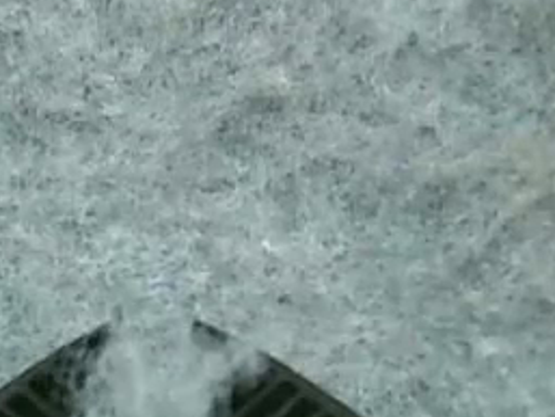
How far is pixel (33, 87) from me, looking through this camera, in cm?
13.6 cm, roughly.
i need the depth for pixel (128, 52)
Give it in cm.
Close to 13.7 cm.
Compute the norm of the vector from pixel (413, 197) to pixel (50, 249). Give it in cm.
It comes to 5.1 cm.
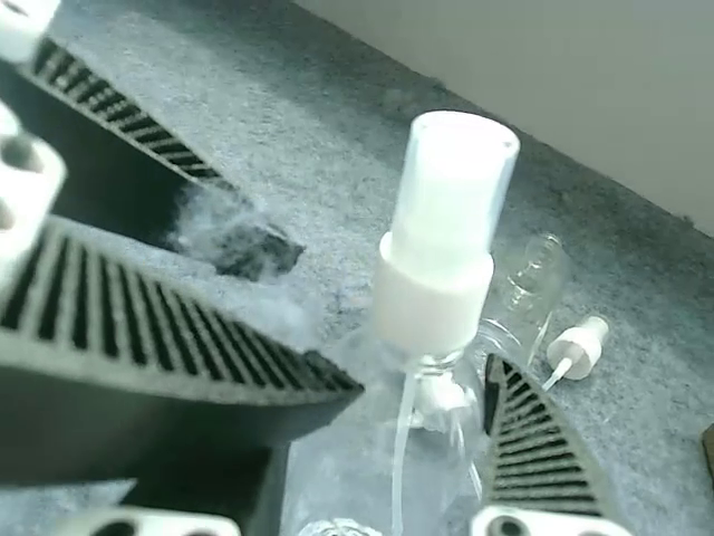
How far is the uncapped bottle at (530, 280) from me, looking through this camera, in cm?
31.4 cm, roughly.
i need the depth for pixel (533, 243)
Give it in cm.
Close to 34.2 cm.
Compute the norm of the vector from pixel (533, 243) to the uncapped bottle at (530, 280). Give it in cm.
It comes to 3.9 cm.
